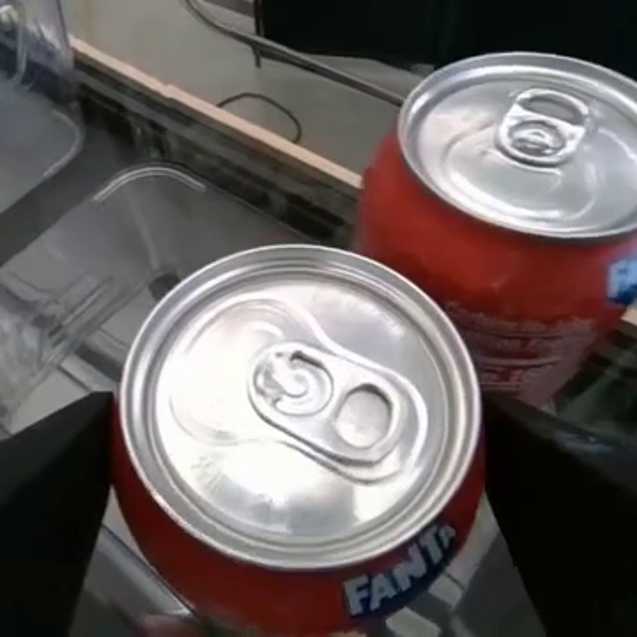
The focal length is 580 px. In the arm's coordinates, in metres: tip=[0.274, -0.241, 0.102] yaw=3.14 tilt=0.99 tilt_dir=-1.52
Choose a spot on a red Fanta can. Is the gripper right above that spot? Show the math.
Red Fanta can: at (301, 434)
Spot straight below the gripper: (293, 418)
Gap right in the picture ~ 0.000 m
Gap up in the picture ~ -0.014 m
Picture right, in the arm's axes = (cos(yaw), sin(yaw)) = (cos(3.14), sin(3.14)) = (-1.000, 0.002)
Picture up, in the arm's axes = (-sin(yaw), cos(yaw)) = (-0.002, -1.000)
Move = gap right * picture right + gap up * picture up = 0.000 * (-1.000, 0.002) + (-0.014) * (-0.002, -1.000) = (0.000, 0.014) m
Goal = tip + move = (0.274, -0.241) + (0.000, 0.014) = (0.274, -0.227) m
Length of the move = sqrt(0.000**2 + 0.014**2) = 0.014 m
Lined up (within 0.02 m)? 0.014 < 0.02, so yes
